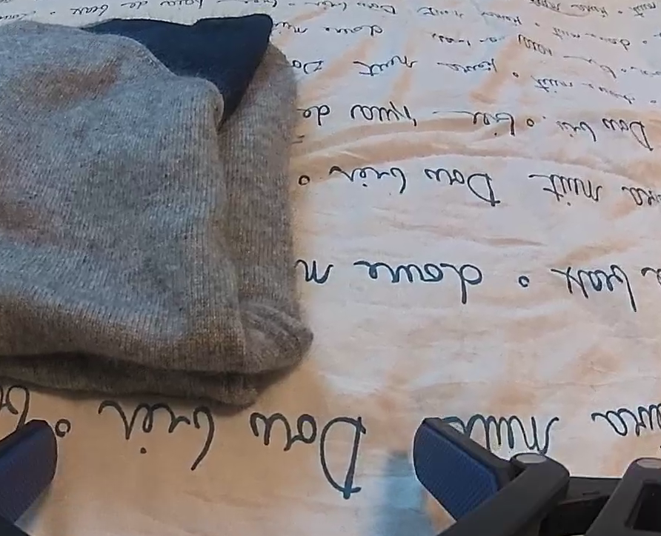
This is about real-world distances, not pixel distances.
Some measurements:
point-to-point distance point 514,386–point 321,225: 10.2 centimetres
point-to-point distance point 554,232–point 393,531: 15.7 centimetres
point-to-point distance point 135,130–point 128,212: 4.4 centimetres
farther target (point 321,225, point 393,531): point 321,225
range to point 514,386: 18.5 centimetres
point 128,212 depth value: 18.2 centimetres
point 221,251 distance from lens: 16.8 centimetres
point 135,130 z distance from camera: 20.7 centimetres
